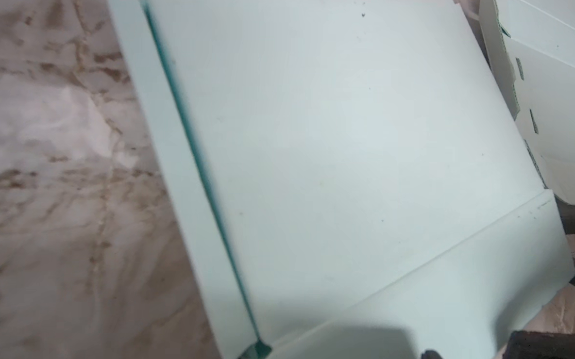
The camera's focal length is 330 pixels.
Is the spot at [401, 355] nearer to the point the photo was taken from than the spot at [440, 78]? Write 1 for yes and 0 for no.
1

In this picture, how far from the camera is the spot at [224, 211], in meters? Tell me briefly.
Roughly 0.088 metres.

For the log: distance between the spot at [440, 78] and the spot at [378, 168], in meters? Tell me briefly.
Estimated: 0.058 metres.

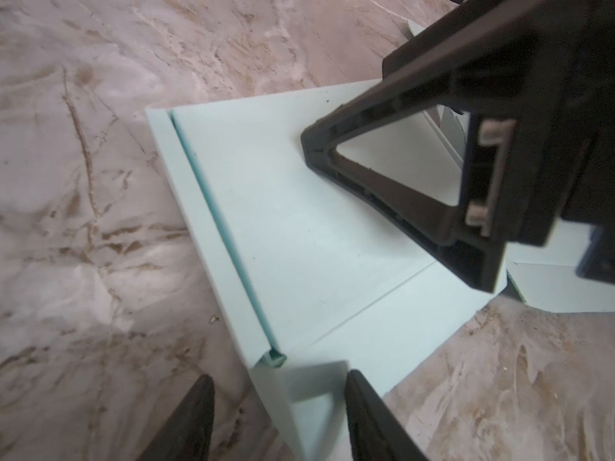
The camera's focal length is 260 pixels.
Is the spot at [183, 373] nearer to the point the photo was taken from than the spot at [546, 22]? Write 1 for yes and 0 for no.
0

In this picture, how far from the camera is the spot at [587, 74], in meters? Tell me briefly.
Roughly 0.048 metres.

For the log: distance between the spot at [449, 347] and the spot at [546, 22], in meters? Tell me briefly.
Estimated: 0.157 metres.

